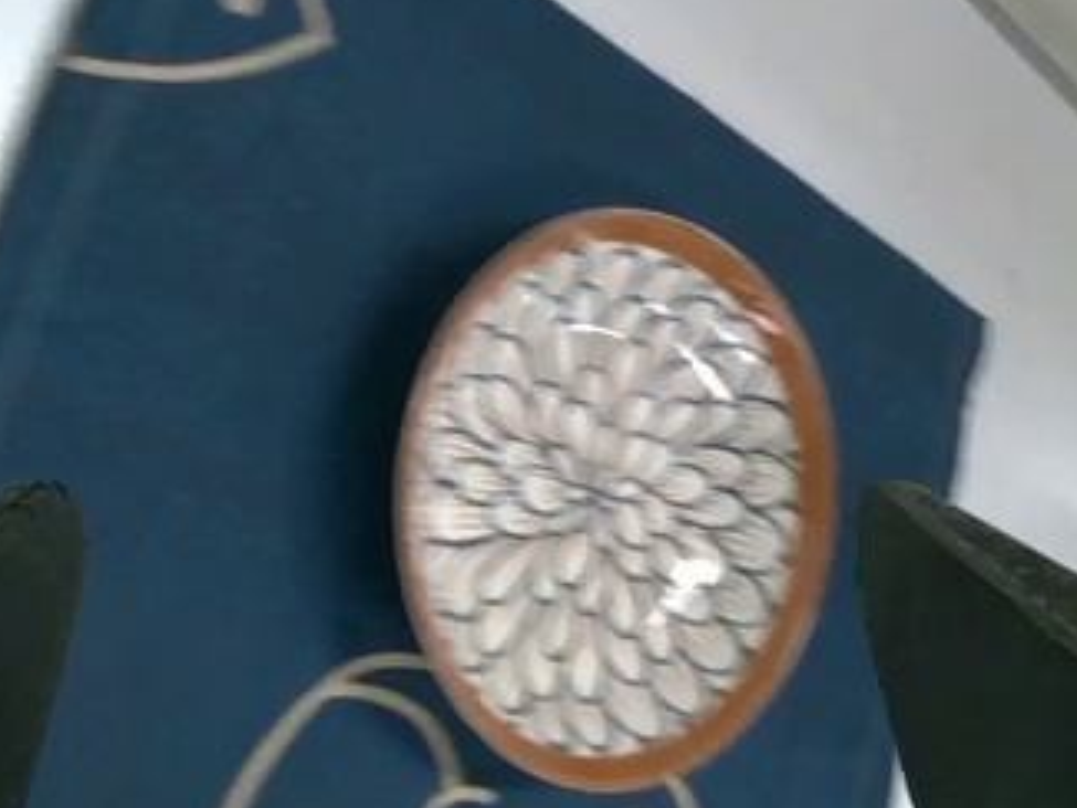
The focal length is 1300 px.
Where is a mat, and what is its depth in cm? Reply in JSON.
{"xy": [210, 382], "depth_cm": 40.1}
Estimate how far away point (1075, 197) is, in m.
0.720
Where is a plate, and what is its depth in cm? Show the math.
Location: (614, 498)
Edge pixels: (616, 210), (616, 793)
Span in the image = 793 - 210 = 583 px
True span ≈ 20.6 cm
Distance from the camera = focal length * true span / span in the image = 1300 * 20.6 / 583 = 45.9 cm
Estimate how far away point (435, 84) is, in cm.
45.7
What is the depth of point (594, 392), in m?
0.488
